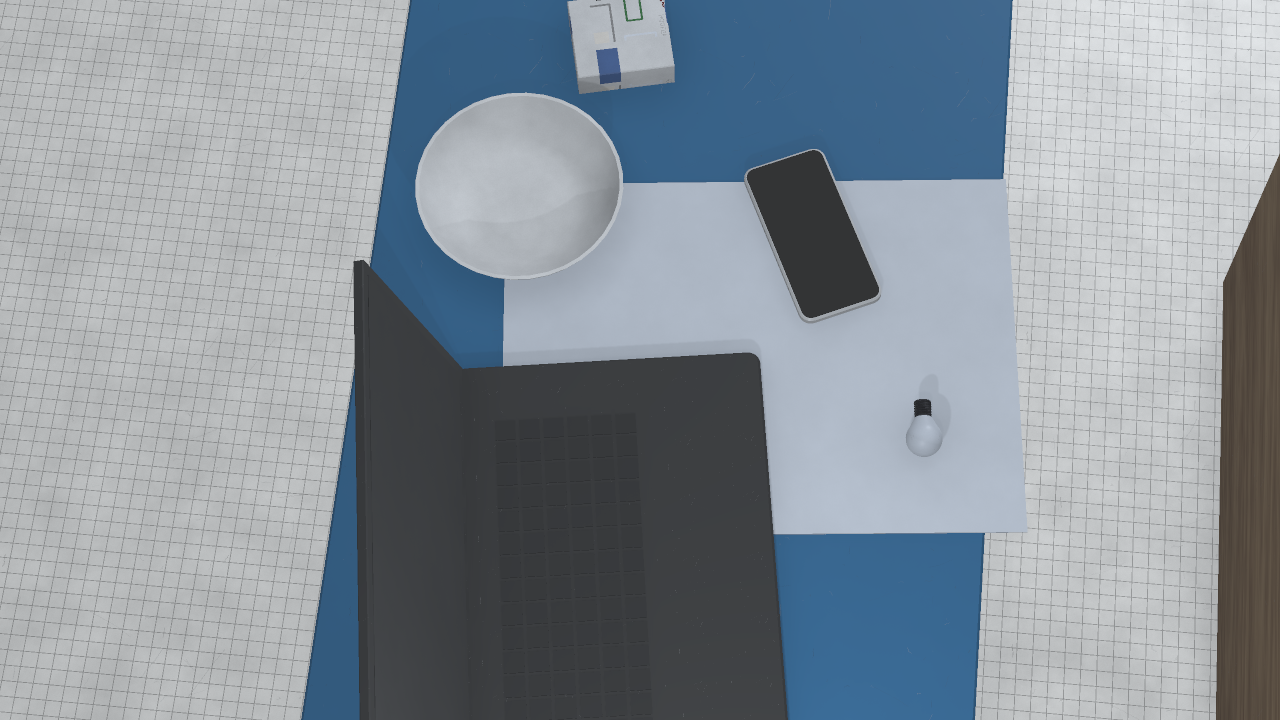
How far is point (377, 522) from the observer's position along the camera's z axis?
1.89 m

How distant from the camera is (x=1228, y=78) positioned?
3.14 metres

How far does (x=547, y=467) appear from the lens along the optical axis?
2106 mm

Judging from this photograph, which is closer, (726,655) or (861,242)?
(726,655)

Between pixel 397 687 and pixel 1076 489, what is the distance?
4.123ft

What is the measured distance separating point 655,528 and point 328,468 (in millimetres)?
956

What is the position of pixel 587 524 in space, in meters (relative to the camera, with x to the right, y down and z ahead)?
(-0.041, 0.128, 2.087)

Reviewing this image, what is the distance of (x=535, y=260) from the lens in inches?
85.82

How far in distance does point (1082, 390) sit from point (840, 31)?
0.85m

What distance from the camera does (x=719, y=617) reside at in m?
2.06

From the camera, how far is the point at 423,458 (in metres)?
2.01

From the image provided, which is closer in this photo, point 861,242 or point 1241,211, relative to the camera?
point 861,242

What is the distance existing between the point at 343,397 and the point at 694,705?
106.6cm

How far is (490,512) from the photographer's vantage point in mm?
2094

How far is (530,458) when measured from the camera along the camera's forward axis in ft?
6.92

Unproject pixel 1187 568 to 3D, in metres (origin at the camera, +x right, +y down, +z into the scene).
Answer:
(0.593, 0.226, 2.911)
